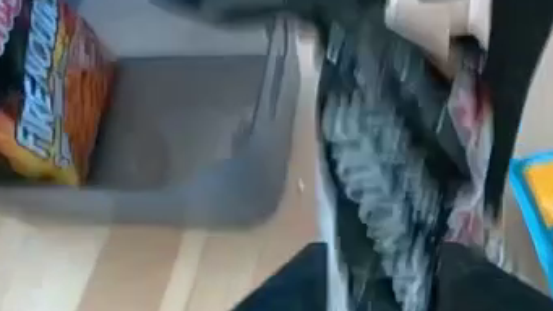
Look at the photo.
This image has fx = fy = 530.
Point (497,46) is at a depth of 14.7 centimetres.
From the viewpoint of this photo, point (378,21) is 15.6 centimetres away.
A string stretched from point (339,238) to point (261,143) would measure 12.7 centimetres.
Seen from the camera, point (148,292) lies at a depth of 29.1 centimetres.
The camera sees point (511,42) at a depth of 14.6 centimetres.
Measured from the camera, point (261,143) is 26.1 centimetres away.
